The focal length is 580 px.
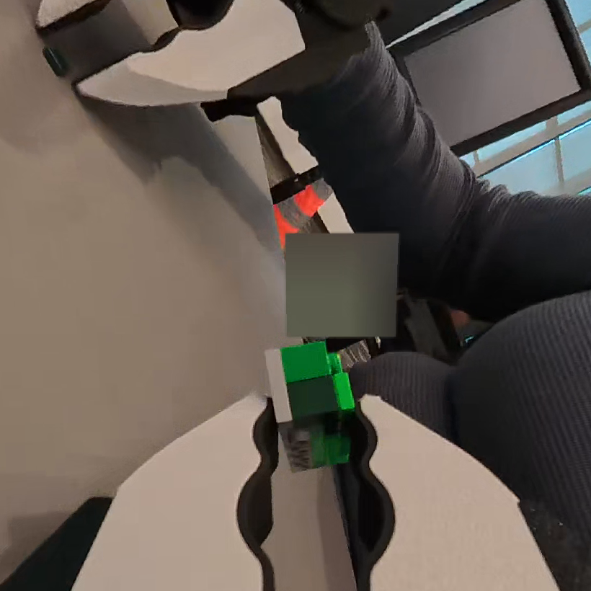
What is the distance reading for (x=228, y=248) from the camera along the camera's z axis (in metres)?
0.33

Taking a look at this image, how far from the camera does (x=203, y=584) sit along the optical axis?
72mm

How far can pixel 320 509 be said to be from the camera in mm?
276

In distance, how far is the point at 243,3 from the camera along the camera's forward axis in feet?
0.85

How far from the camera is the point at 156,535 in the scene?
0.08m
